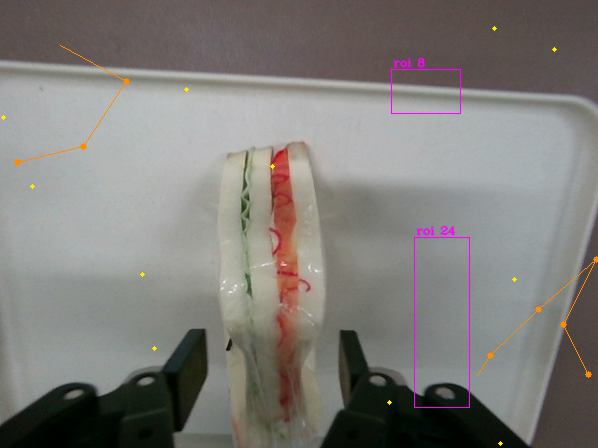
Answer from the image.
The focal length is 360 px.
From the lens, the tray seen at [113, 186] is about 0.215 m away.
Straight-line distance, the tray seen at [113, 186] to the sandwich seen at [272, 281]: 0.127 m.
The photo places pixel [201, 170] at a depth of 0.214 m.
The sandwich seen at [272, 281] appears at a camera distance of 0.153 m.
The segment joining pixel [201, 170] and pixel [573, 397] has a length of 0.307 m.
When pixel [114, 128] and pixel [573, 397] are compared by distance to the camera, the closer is pixel [114, 128].
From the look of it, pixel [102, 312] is 0.237 m from the camera.
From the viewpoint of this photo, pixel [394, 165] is 0.216 m away.
